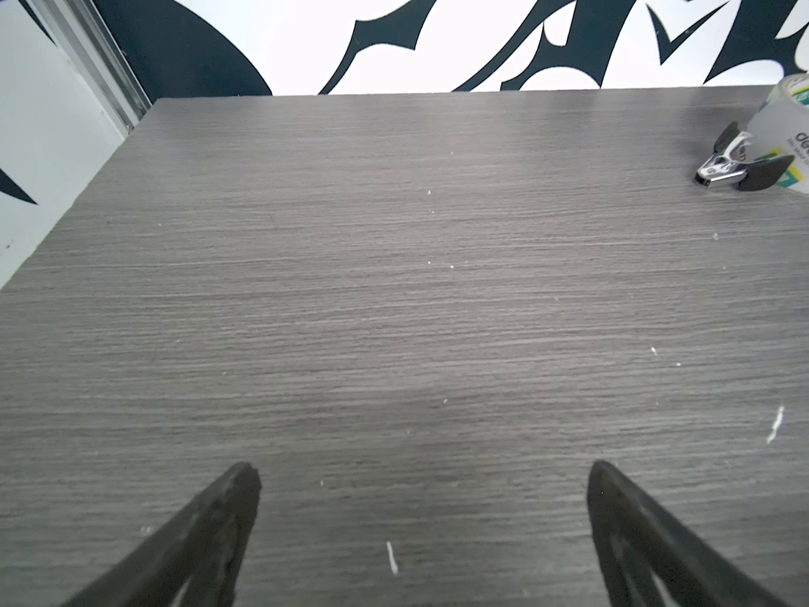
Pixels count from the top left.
the 3d offset from hand to the clip at 729,168 in hand frame
Give it in centimetres.
Answer: Should be 24.6 centimeters right, 5.1 centimeters up and 20.8 centimeters forward.
